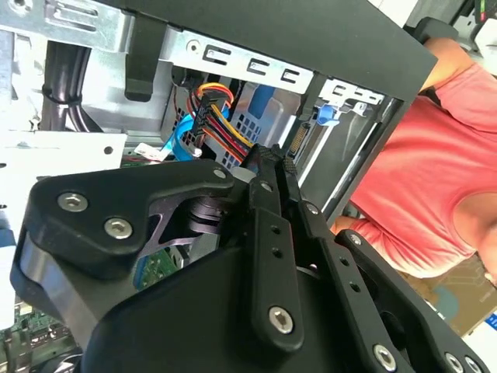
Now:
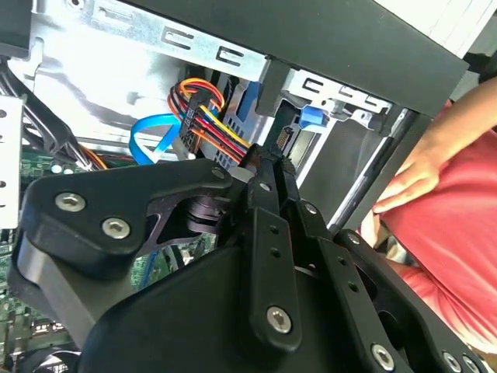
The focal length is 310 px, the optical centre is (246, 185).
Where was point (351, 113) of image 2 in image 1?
[352, 105]
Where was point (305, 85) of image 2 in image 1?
[334, 91]
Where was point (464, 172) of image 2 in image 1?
[398, 131]
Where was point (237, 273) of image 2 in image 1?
on the gripper
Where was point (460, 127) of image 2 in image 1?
hidden
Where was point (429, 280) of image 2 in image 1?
[375, 227]
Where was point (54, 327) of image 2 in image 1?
[52, 335]
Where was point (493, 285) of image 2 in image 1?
[424, 224]
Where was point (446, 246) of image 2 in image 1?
[387, 197]
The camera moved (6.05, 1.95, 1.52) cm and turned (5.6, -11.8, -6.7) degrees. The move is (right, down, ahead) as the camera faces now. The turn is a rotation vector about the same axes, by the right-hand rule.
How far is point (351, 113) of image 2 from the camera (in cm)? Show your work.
Same point in image 1: (352, 105)
Lens distortion: small
Corrected for the turn = (352, 105) rotated by (-5.6, 11.8, 6.7) degrees = (435, 148)
Disparity in x = 435 - 351 = 84 px
Pixels from centre = 435 - 246 = 189 px
Depth = (focal length * move right - pixels from centre * move ahead) / disparity = (310 * 6.05 - 189 * 1.52) / 84 = (1875.5 - 287.28) / 84 = 1588.22 / 84 = 18.9 cm
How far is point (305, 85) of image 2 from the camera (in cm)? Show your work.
Same point in image 1: (334, 91)
Lens distortion: small
Corrected for the turn = (334, 91) rotated by (-5.6, 11.8, 6.7) degrees = (415, 132)
Disparity in x = 415 - 305 = 110 px
Pixels from centre = 415 - 246 = 169 px
Depth = (focal length * move right - pixels from centre * move ahead) / disparity = (310 * 6.05 - 169 * 1.52) / 110 = (1875.5 - 256.88) / 110 = 1618.62 / 110 = 14.7 cm
